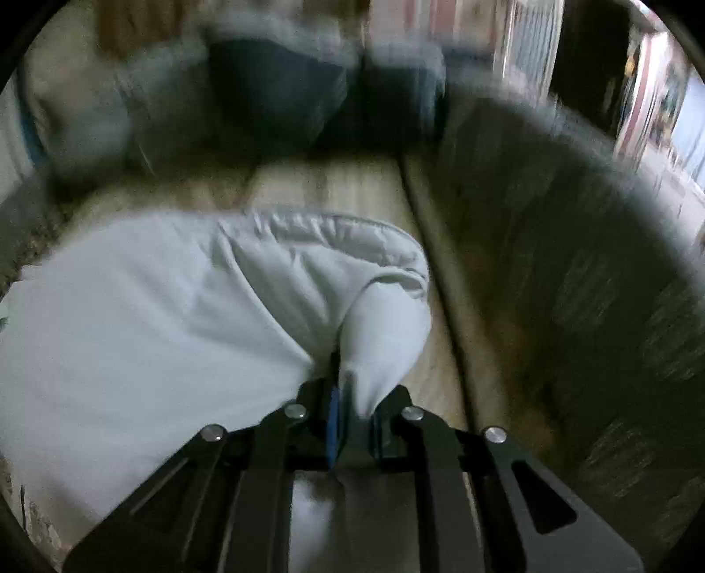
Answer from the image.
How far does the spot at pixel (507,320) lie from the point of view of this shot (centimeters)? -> 28.0
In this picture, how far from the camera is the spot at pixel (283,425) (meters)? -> 0.063
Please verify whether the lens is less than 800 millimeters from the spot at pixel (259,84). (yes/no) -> Yes.
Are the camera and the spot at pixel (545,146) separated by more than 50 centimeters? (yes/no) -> No.
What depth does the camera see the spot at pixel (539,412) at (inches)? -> 8.4
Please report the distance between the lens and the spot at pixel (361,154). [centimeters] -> 54.0
